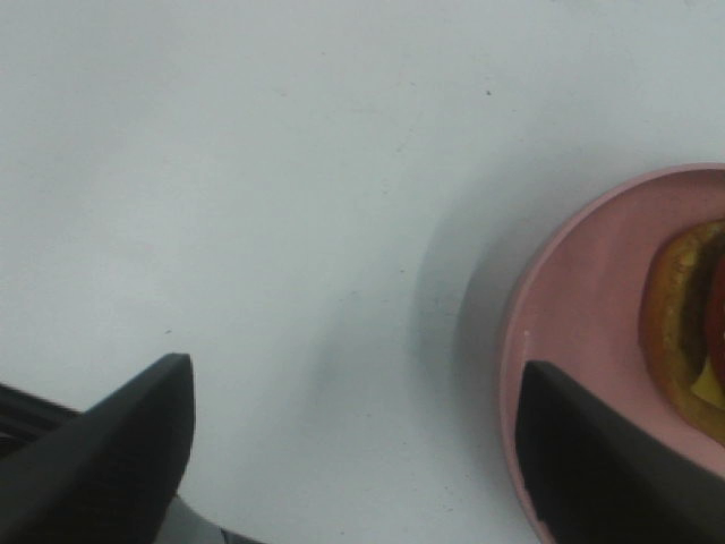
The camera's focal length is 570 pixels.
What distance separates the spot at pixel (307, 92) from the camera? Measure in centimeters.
26.2 cm

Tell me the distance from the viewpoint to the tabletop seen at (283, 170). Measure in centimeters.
25.8 cm

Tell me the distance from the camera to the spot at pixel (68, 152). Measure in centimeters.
25.3 cm

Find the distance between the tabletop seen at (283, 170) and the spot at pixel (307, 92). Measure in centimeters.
3.8 cm

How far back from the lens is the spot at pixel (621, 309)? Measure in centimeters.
25.6 cm

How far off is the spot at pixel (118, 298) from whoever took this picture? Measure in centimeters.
25.4 cm

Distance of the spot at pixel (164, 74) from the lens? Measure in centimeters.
25.4 cm

